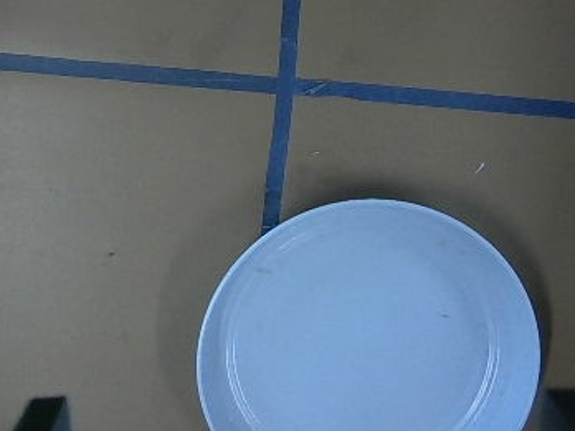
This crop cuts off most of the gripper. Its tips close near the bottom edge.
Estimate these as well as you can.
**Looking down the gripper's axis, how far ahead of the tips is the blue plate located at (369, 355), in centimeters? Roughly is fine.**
30 centimeters

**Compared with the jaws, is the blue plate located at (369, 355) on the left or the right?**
right

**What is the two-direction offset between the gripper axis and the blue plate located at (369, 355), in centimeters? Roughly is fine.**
right: 6 centimeters, down: 11 centimeters

